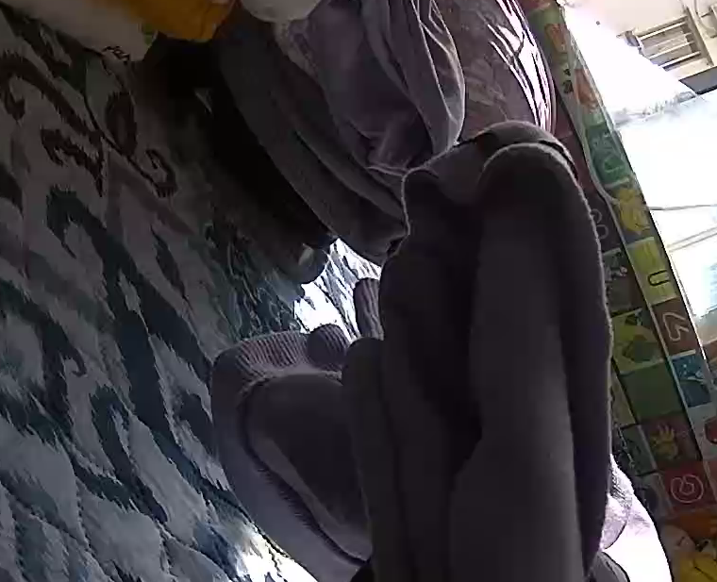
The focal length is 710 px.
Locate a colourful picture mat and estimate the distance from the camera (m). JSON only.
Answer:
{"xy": [634, 307], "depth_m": 1.882}

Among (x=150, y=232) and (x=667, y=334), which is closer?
(x=150, y=232)

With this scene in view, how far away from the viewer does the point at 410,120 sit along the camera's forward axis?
518mm

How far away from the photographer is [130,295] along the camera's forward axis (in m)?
0.39

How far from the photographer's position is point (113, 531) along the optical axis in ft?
0.97

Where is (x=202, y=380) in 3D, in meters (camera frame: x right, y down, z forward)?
(-0.094, 0.051, 0.413)

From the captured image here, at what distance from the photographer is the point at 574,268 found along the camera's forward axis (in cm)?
11.1

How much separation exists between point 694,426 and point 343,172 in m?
1.75

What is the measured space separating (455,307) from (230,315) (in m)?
0.37

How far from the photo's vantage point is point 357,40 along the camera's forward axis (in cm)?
48.4

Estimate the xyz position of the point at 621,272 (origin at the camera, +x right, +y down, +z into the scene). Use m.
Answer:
(0.726, -0.065, 1.871)

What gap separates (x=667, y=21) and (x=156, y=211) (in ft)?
5.82

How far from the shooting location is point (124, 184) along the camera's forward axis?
0.42 meters

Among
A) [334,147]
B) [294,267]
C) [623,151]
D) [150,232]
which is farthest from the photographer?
[623,151]

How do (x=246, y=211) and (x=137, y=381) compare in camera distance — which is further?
(x=246, y=211)

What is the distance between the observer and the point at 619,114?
1.80m

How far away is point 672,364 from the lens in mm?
1875

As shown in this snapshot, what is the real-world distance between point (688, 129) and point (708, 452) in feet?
3.17

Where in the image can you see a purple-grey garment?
(484, 383)
